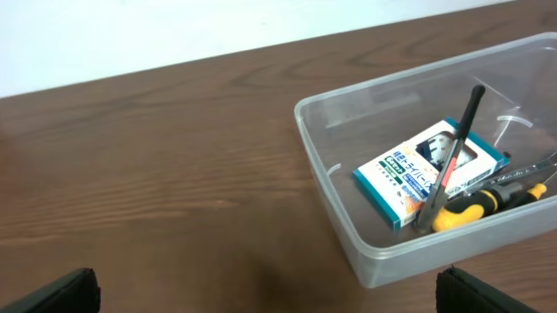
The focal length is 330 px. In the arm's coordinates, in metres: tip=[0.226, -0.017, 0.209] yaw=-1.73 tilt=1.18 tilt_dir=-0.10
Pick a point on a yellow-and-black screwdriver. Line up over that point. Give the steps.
Yellow-and-black screwdriver: pixel (467, 208)
Spot straight below the gripper: below the image
Gap right in the image ≈ 0.159 m
Gap up in the image ≈ 0.139 m
Image right, in the arm's axes = (cos(yaw), sin(yaw)) = (cos(-1.73), sin(-1.73)) = (-0.159, -0.987)
Image up, in the arm's axes = (-sin(yaw), cos(yaw)) = (0.987, -0.159)
Move = gap right × image right + gap up × image up = 0.159 × (-0.159, -0.987) + 0.139 × (0.987, -0.159) = (0.112, -0.179) m
New position = tip + move = (0.226, -0.017) + (0.112, -0.179) = (0.338, -0.196) m
Length of the move = √(0.112² + (-0.179)²) = 0.211 m
Lined up before moving (within 0.02 m)? 0.211 ≥ 0.02, so no
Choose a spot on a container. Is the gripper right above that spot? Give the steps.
Container: pixel (536, 71)
Spot straight below the gripper: below the image
Gap right in the image ≈ 0.285 m
Gap up in the image ≈ 0.300 m
Image right, in the arm's axes = (cos(yaw), sin(yaw)) = (cos(-1.73), sin(-1.73)) = (-0.159, -0.987)
Image up, in the arm's axes = (-sin(yaw), cos(yaw)) = (0.987, -0.159)
Move = gap right × image right + gap up × image up = 0.285 × (-0.159, -0.987) + 0.300 × (0.987, -0.159) = (0.251, -0.329) m
New position = tip + move = (0.226, -0.017) + (0.251, -0.329) = (0.477, -0.346) m
Length of the move = √(0.251² + (-0.329)²) = 0.414 m
Lined up (within 0.02 m)? 0.414 ≥ 0.02, so no
